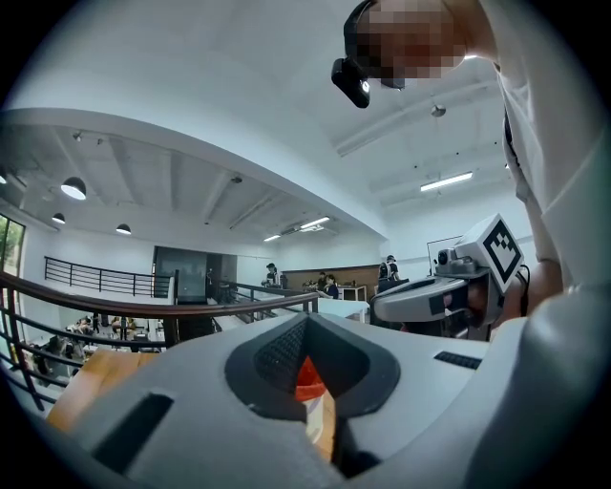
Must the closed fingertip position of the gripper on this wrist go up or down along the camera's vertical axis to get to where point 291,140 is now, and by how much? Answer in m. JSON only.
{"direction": "up", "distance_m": 1.380}

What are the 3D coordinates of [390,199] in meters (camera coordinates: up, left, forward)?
(1.384, -2.733, 4.100)

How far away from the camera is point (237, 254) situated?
6.466m

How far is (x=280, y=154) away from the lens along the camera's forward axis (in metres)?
1.447

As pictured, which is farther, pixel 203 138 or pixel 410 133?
pixel 410 133

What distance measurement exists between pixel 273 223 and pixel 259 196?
2089 millimetres

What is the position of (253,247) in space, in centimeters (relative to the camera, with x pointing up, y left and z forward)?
(-26.5, 256.9, 695.6)

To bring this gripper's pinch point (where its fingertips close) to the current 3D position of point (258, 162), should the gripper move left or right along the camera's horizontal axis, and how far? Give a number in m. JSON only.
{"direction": "left", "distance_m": 0.439}

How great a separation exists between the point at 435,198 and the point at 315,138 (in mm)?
4129

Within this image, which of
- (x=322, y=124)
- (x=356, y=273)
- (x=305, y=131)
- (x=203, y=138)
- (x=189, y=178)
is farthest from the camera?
(x=356, y=273)

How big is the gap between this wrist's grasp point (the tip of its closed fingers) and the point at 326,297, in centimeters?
324.7

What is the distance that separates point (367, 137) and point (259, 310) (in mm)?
3091

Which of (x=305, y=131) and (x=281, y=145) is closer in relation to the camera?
(x=281, y=145)

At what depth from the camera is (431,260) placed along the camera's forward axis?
2.632 m

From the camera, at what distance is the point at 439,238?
3327 millimetres

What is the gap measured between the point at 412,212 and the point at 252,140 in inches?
187.63

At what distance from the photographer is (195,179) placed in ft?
10.657

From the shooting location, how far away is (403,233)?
4050 mm

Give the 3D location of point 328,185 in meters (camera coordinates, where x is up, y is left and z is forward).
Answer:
(0.855, -0.358, 2.069)

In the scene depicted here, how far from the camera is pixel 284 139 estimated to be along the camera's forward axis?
154.2 cm

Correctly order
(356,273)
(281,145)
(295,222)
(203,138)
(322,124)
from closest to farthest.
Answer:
(203,138), (281,145), (322,124), (356,273), (295,222)

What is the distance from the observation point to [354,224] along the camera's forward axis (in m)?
2.870

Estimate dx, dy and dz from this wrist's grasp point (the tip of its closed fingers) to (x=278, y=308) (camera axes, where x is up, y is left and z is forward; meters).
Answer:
(-0.515, 0.239, 1.066)

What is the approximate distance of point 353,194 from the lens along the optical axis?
9.006ft

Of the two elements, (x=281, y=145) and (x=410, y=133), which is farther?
(x=410, y=133)

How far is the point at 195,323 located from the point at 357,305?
546.2cm

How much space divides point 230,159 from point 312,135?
159.7cm
